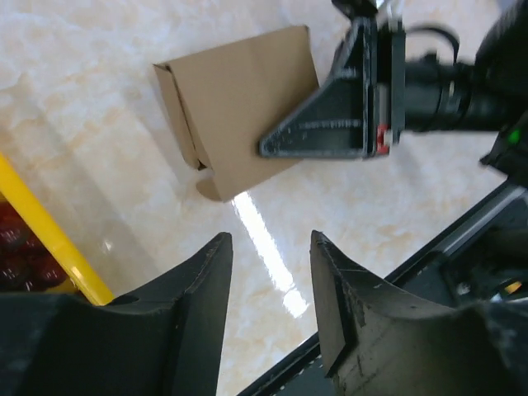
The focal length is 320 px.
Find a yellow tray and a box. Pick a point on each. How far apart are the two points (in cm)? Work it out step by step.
Yellow tray: at (13, 189), depth ≈ 18.3 cm
Box: at (229, 92), depth ≈ 24.7 cm
Difference across the image ≈ 13.9 cm
Depth difference = 24.7 - 18.3 = 6.4 cm
Distance = √(difference across the image² + depth difference²) = √(13.9² + 6.4²) = 15.3 cm
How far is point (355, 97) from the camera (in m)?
0.24
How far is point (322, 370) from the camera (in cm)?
31.2
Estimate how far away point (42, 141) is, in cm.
24.4
